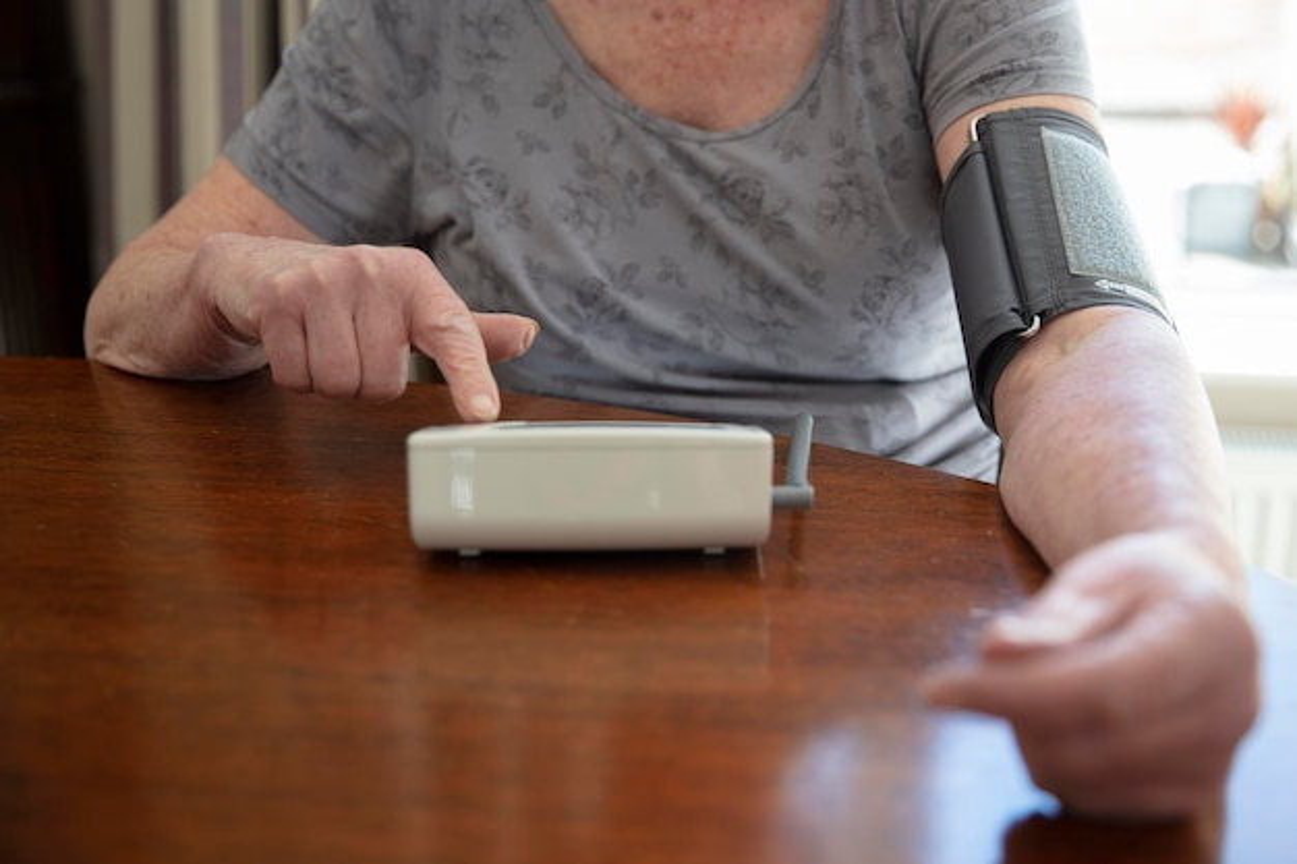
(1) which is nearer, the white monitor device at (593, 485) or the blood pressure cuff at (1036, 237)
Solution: The white monitor device is in front.
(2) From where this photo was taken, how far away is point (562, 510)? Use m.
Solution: 0.914 m.
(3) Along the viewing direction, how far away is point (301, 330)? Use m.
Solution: 1.132 m, roughly.
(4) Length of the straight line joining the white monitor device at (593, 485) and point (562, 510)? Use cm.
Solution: It comes to 1.5 cm.
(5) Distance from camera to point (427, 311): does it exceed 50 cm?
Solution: Yes.
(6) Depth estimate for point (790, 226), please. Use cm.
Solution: Around 138.7 cm.
